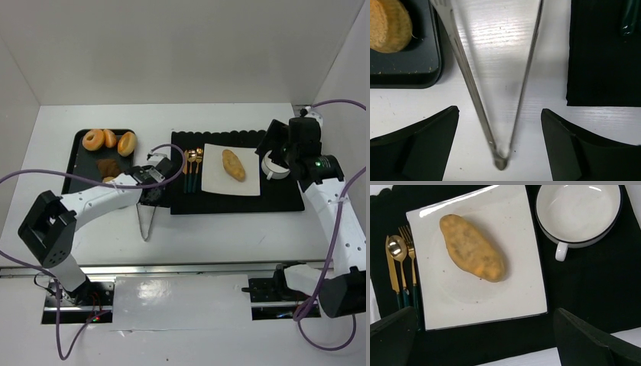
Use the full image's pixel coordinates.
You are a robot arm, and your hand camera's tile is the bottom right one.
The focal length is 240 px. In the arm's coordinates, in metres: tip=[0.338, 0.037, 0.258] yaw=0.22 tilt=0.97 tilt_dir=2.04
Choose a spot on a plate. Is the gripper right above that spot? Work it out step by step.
Plate: at (494, 303)
Going straight down, the gripper lands at: (540, 302)
Gap right in the picture ≈ -0.075 m
Gap up in the picture ≈ -0.002 m
Picture right, in the arm's axes = (cos(yaw), sin(yaw)) = (cos(0.22), sin(0.22)) = (0.976, 0.218)
Picture up, in the arm's axes = (-sin(yaw), cos(yaw)) = (-0.218, 0.976)
Move = gap right * picture right + gap up * picture up = -0.075 * (0.976, 0.218) + (-0.002) * (-0.218, 0.976) = (-0.073, -0.018) m
Goal = tip + move = (0.338, 0.037) + (-0.073, -0.018) = (0.265, 0.019) m
Distance to move = sqrt((-0.073)^2 + (-0.018)^2) = 0.075 m
Lined up (within 0.02 m)? 0.075 >= 0.02, so no
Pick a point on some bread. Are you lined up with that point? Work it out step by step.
Bread: at (472, 248)
Going straight down, the gripper lands at: (540, 302)
Gap right in the picture ≈ -0.096 m
Gap up in the picture ≈ 0.080 m
Picture right, in the arm's axes = (cos(yaw), sin(yaw)) = (cos(0.22), sin(0.22)) = (0.976, 0.218)
Picture up, in the arm's axes = (-sin(yaw), cos(yaw)) = (-0.218, 0.976)
Move = gap right * picture right + gap up * picture up = -0.096 * (0.976, 0.218) + 0.080 * (-0.218, 0.976) = (-0.111, 0.057) m
Goal = tip + move = (0.338, 0.037) + (-0.111, 0.057) = (0.227, 0.094) m
Distance to move = sqrt((-0.111)^2 + 0.057^2) = 0.125 m
Lined up (within 0.02 m)? 0.125 >= 0.02, so no
